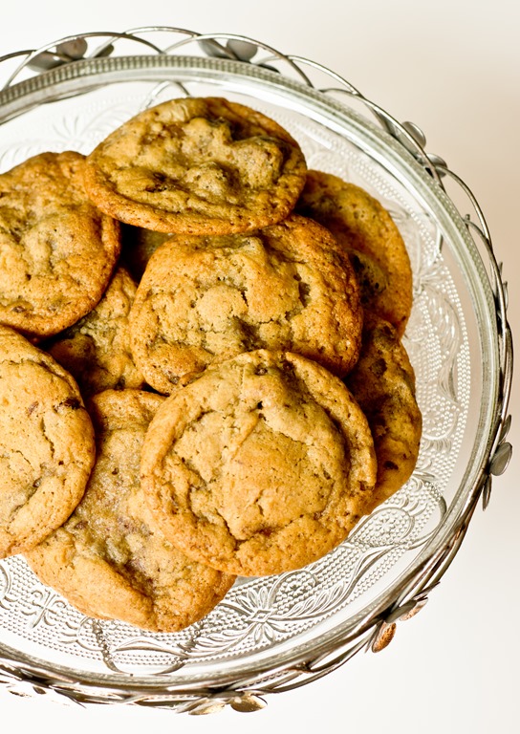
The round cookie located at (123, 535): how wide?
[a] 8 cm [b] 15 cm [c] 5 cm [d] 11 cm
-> a
